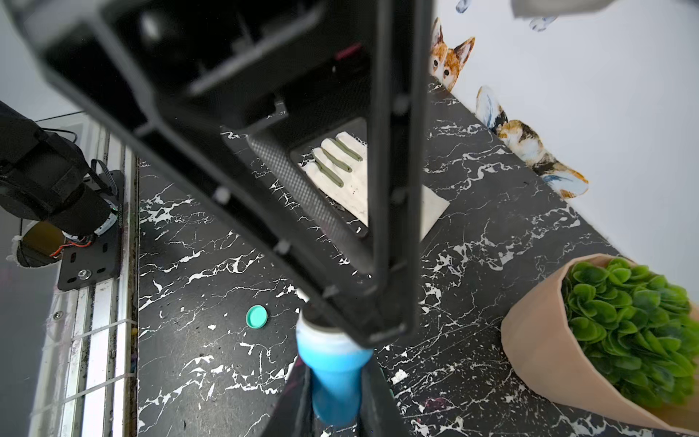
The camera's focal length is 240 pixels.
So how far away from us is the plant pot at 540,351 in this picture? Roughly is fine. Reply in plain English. It's about 240 mm away.
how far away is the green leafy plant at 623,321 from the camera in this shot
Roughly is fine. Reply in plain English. Close to 217 mm.
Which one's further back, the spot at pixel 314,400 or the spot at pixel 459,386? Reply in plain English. The spot at pixel 459,386, by depth.
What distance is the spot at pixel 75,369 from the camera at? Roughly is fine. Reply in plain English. Looks like 288 mm.
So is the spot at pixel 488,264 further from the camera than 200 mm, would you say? yep
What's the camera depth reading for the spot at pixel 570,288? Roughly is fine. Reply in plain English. Close to 244 mm.
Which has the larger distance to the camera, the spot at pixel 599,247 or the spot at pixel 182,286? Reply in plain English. The spot at pixel 599,247.
